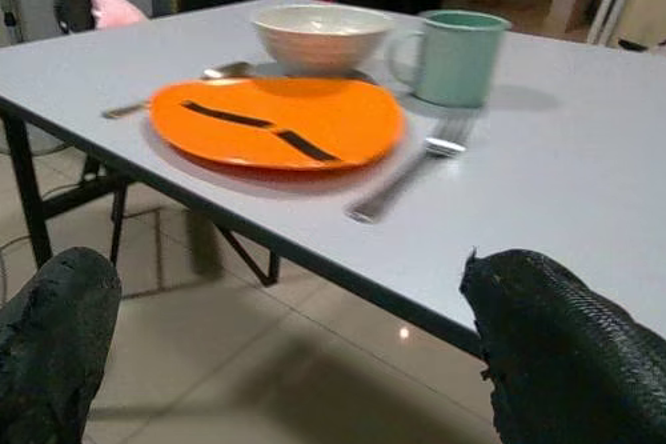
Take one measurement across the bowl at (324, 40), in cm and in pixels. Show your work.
Actual size ≈ 11.8 cm
Endpoints: (261, 40), (381, 40)
Apparent size = 381 - 261 = 120 px
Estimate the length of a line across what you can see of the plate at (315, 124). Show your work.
Actual size ≈ 20.4 cm
Endpoints: (153, 124), (404, 124)
Apparent size = 404 - 153 = 251 px
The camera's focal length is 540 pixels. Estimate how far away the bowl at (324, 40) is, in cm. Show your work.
Distance from the camera = focal length * actual size / apparent size = 540 * 11.8 / 120 = 53.1 cm
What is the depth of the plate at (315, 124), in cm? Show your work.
Distance from the camera = focal length * actual size / apparent size = 540 * 20.4 / 251 = 43.9 cm
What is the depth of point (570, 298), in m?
0.076
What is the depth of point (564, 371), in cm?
7.1
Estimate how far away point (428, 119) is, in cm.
48.6
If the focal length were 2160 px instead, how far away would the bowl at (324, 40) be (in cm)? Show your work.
Distance from the camera = focal length * actual size / apparent size = 2160 * 11.8 / 120 = 212.4 cm
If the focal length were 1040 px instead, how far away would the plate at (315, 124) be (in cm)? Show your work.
Distance from the camera = focal length * actual size / apparent size = 1040 * 20.4 / 251 = 84.5 cm
